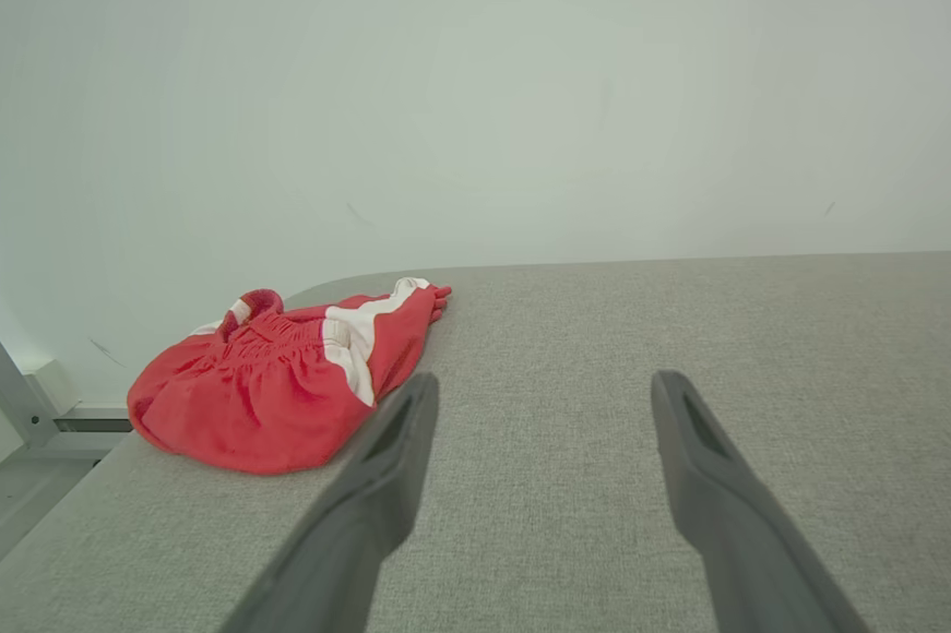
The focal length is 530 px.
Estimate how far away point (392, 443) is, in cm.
8.8
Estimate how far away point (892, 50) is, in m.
0.537
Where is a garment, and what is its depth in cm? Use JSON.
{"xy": [254, 397], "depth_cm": 29.1}
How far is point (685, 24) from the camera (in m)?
0.541
